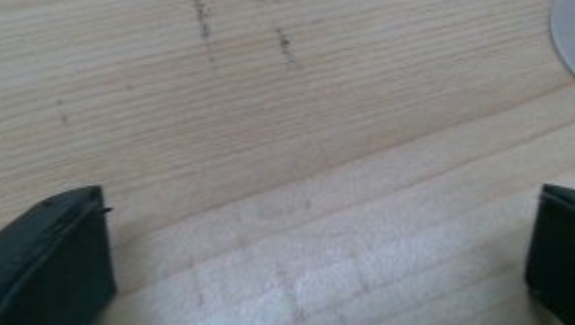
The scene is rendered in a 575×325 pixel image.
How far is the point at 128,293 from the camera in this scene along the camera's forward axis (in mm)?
95

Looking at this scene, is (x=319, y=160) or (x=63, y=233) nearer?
(x=63, y=233)

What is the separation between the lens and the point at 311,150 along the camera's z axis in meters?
0.113

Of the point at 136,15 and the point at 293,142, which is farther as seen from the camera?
the point at 136,15

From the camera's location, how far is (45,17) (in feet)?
0.438

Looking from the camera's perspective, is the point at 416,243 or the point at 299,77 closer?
the point at 416,243

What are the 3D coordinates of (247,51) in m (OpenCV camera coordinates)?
(-0.012, -0.032, 0.128)

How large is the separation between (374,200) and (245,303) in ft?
0.128

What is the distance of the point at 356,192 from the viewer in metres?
0.107

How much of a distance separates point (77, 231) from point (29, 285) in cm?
1.4

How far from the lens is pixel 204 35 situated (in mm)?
131

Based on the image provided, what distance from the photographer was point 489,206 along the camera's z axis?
106mm

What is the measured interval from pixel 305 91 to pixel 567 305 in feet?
0.252

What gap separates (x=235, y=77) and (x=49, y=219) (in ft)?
0.222

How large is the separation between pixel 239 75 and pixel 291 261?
55 millimetres

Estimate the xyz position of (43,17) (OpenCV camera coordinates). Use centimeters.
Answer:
(-7.5, -4.5, 13.3)

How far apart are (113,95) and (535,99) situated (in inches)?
4.53

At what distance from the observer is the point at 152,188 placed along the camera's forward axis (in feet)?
0.352

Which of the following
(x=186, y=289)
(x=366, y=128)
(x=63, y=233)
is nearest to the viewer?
(x=63, y=233)

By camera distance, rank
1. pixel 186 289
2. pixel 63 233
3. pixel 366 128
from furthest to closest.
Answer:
pixel 366 128 → pixel 186 289 → pixel 63 233

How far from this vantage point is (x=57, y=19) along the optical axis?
13.3 centimetres

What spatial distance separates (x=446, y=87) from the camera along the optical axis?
0.122 metres

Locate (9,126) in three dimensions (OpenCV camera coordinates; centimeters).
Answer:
(-7.5, -1.0, 11.6)
